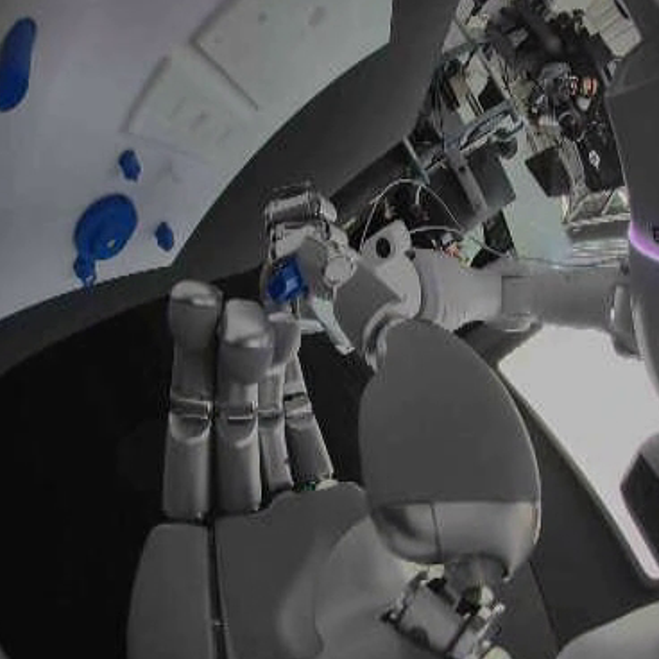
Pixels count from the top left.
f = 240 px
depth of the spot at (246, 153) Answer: 249 mm
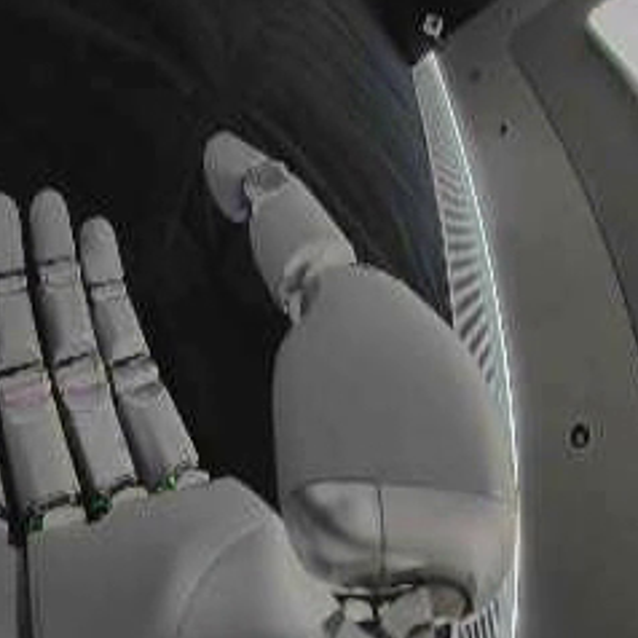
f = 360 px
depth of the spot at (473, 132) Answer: 2295 mm
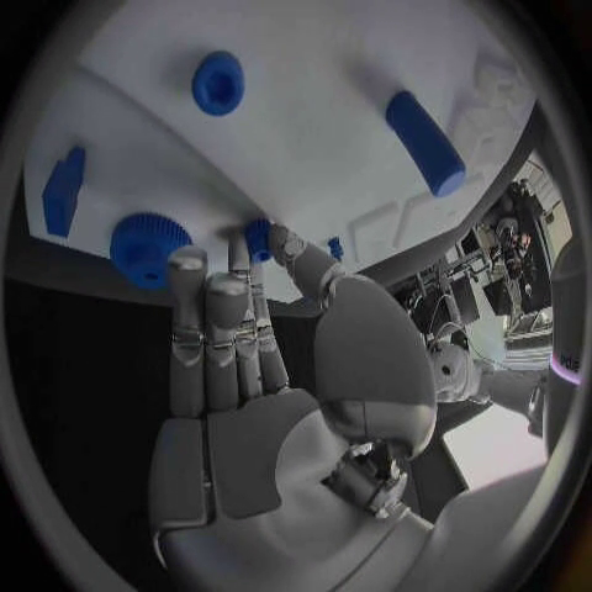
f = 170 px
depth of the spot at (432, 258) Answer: 415 mm
